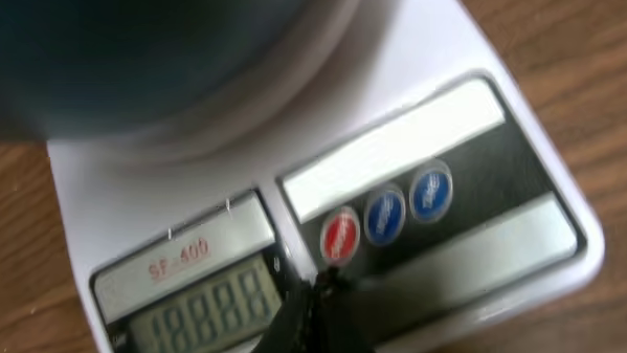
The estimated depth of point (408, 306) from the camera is 0.093 meters.
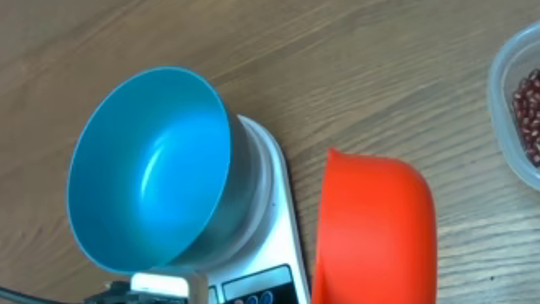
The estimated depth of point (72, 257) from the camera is 0.592 meters.
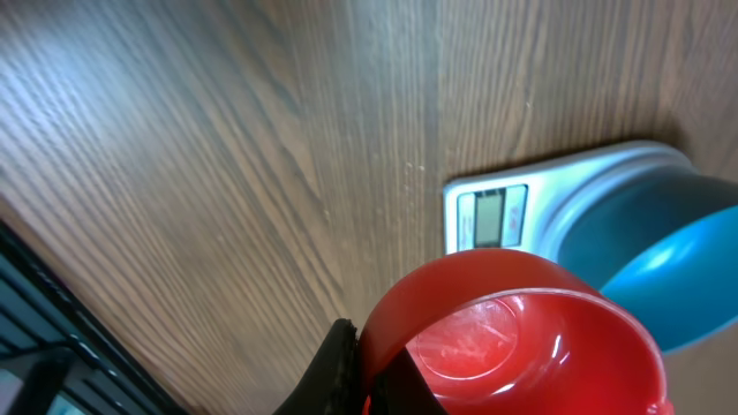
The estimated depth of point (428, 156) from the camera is 0.278 meters.
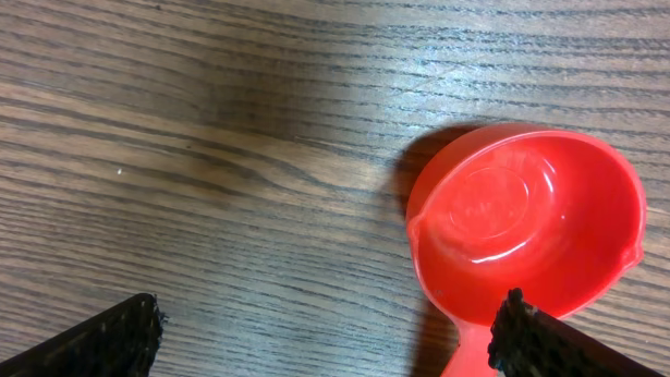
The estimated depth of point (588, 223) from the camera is 0.111 meters.
